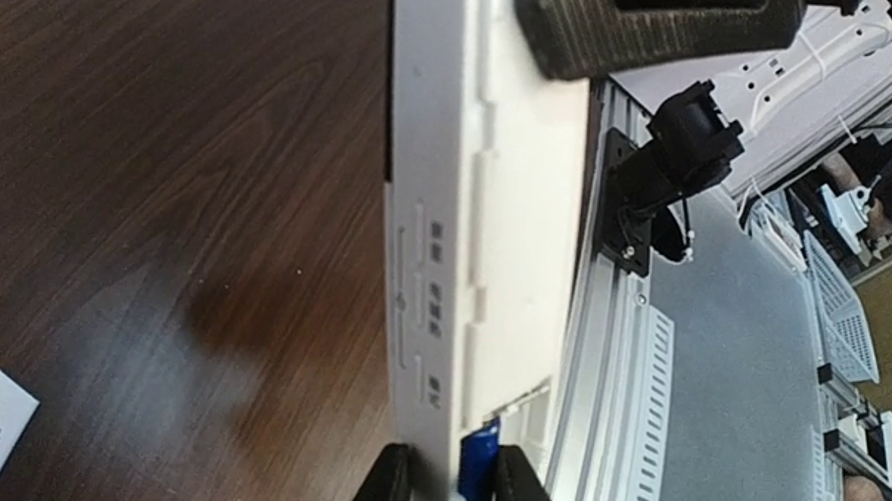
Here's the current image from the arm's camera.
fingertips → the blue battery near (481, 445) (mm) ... 15
